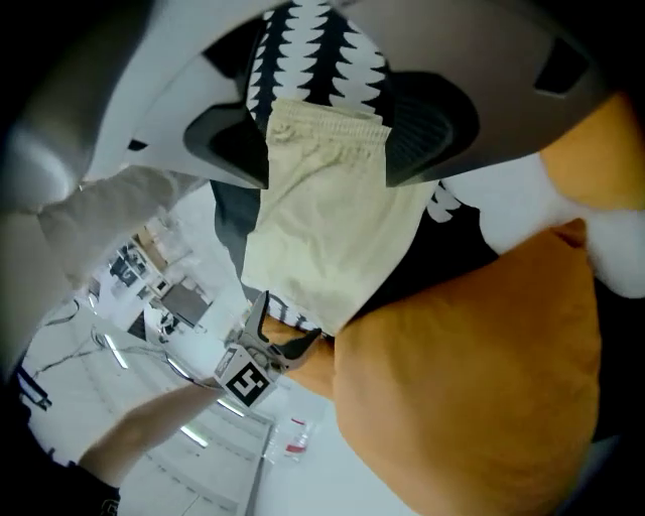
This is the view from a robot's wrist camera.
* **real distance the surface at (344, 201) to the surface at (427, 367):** 21.7 centimetres
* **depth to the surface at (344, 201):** 18.1 centimetres
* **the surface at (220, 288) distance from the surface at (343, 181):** 268.1 centimetres
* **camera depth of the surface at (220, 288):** 215.6 centimetres
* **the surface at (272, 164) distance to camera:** 17.2 centimetres
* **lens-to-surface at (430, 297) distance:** 18.1 centimetres
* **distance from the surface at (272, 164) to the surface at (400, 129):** 16.2 centimetres
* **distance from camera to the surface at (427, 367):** 12.7 centimetres
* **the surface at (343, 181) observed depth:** 16.6 centimetres
